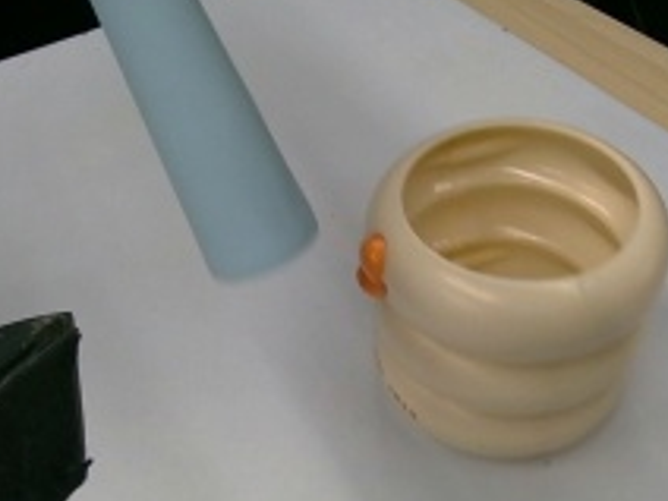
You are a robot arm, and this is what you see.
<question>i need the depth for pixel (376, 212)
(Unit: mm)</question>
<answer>It's roughly 235 mm from the lens.</answer>
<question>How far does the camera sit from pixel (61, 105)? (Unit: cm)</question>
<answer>Around 47.1 cm.</answer>
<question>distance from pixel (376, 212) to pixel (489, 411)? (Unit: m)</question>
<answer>roughly 0.082 m</answer>
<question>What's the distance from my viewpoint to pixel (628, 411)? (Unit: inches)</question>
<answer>Around 10.9 in.</answer>
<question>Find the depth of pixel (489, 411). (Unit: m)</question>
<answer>The camera is 0.242 m from pixel (489, 411).</answer>
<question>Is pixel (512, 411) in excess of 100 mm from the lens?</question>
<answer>yes</answer>
